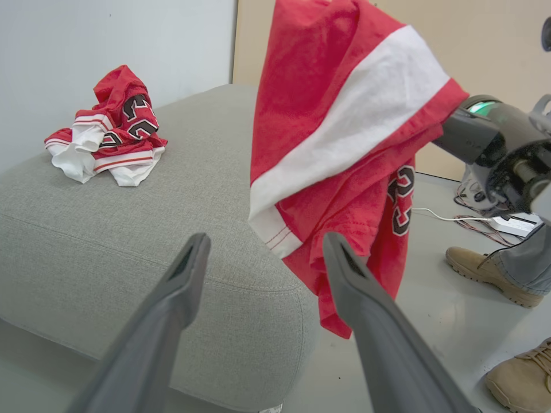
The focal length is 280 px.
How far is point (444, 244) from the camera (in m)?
1.022
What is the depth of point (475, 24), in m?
1.137
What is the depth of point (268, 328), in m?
0.327
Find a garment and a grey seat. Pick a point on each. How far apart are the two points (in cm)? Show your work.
Garment: pixel (359, 96), depth ≈ 14.5 cm
Grey seat: pixel (73, 242), depth ≈ 35.1 cm
Offset across the image ≈ 30.2 cm
Depth offset = 35.1 − 14.5 = 20.6 cm
Distance = √(offset across the image² + depth offset²) = √(30.2² + 20.6²) = 36.6 cm
